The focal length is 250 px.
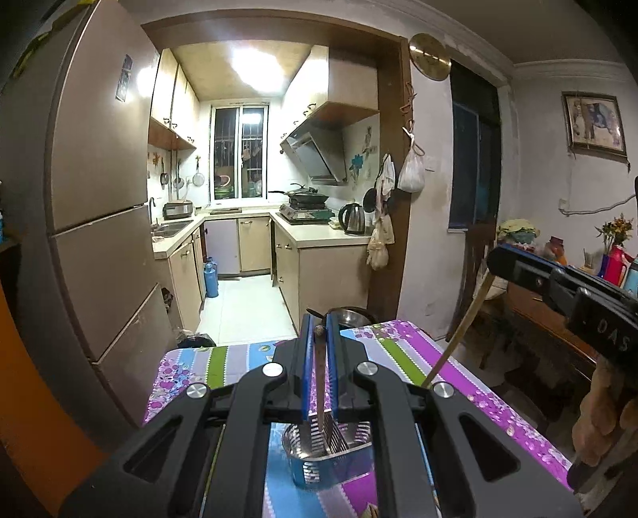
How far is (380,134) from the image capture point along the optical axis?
137.5cm

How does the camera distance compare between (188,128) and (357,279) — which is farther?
(188,128)

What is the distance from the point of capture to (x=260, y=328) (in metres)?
1.93

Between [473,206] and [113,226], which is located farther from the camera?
[473,206]

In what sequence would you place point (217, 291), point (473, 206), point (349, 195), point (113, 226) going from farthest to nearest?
point (217, 291) → point (349, 195) → point (473, 206) → point (113, 226)

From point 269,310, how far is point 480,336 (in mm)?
1901

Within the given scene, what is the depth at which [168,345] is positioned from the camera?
93.1cm

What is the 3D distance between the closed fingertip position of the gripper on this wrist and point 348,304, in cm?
165.0

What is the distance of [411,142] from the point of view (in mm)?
1151

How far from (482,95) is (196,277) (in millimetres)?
2961

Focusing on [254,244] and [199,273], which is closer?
[199,273]

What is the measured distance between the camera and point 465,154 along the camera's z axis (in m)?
1.42

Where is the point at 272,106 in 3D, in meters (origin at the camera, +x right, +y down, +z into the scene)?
(-0.641, -2.090, 2.735)

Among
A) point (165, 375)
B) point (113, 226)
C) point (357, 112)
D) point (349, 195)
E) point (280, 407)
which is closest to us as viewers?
point (280, 407)

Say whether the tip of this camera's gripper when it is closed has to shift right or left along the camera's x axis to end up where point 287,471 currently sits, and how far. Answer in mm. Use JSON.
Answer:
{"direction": "left", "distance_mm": 55}

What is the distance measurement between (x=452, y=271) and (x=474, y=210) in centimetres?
54.3

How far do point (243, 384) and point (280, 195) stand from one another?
10.753ft

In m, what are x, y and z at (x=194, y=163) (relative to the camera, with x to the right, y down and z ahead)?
(-1.601, -1.281, 2.645)

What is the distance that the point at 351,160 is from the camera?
1.90 metres

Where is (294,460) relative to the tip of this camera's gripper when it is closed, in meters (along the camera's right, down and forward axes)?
(-0.032, 0.208, 0.100)

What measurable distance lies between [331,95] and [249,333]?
5.947 ft

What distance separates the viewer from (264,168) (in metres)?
3.10

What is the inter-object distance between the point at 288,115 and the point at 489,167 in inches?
81.83

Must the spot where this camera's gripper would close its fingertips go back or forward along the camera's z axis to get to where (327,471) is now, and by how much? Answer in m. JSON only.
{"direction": "forward", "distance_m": 0.114}

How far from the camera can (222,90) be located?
2.19m

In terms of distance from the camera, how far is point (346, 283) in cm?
167.3

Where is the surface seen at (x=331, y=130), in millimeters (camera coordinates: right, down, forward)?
(100, -1154, 1897)
